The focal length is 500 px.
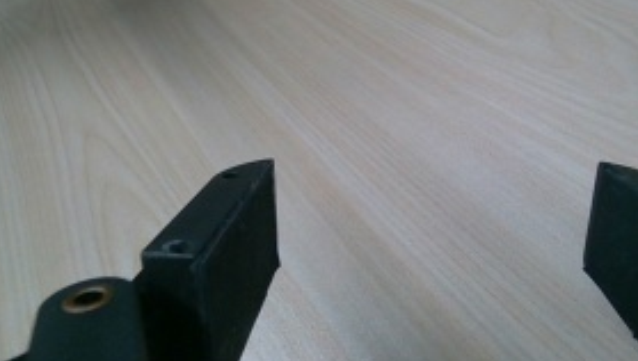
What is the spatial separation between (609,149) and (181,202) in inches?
5.93

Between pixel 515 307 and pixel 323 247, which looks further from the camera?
pixel 323 247

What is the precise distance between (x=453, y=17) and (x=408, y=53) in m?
0.030

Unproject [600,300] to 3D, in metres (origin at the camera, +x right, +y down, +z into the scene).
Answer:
(0.073, 0.032, 0.123)

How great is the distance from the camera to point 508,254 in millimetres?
139

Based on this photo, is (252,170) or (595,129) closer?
(252,170)

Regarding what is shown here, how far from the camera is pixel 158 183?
203 mm

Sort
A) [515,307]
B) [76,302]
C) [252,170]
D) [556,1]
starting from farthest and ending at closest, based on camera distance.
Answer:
[556,1] > [515,307] > [252,170] > [76,302]

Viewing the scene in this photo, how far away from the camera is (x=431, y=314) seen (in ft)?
0.446

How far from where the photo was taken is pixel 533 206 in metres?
0.145

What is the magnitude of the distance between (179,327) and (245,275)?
0.054ft

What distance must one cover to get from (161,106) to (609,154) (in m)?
0.187

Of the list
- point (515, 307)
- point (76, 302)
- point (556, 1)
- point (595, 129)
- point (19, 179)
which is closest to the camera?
point (76, 302)

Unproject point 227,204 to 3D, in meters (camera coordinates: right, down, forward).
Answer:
(-0.015, 0.004, 0.085)

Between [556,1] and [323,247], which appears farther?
[556,1]

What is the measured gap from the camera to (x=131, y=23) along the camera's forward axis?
29.5cm

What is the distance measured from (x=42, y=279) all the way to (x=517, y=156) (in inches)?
6.72

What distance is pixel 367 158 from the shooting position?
177 millimetres

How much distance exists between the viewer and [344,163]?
180 millimetres

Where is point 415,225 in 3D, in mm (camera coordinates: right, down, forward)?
(30, 14, 154)

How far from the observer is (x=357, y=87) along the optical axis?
0.664 ft

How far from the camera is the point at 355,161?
0.179 m

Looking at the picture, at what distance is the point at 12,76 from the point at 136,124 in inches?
4.44
